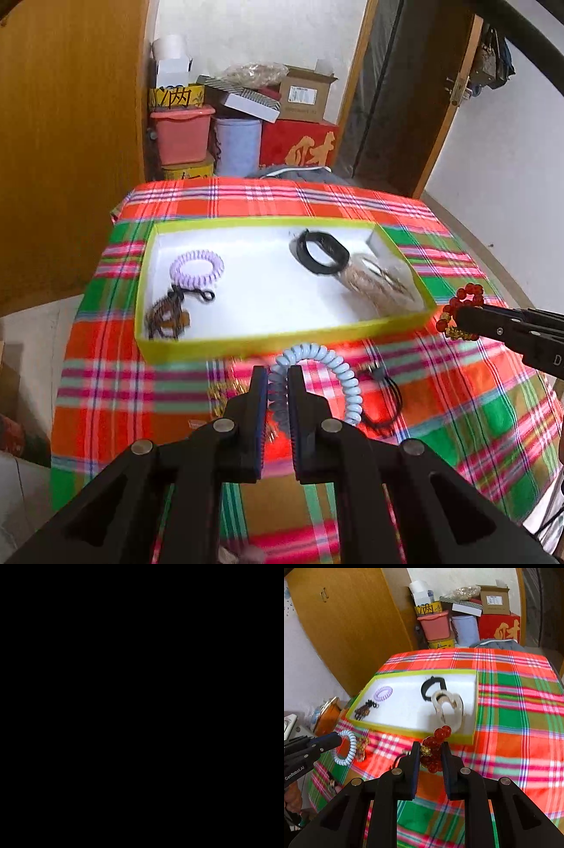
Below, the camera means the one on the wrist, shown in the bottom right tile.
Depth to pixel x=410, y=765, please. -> 8.5 centimeters
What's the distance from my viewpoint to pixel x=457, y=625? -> 83.1 centimeters
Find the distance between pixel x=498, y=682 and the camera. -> 25.4 centimeters
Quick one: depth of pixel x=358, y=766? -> 21.9 centimeters
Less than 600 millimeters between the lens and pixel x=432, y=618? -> No
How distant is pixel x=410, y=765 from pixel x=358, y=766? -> 19.6 centimeters
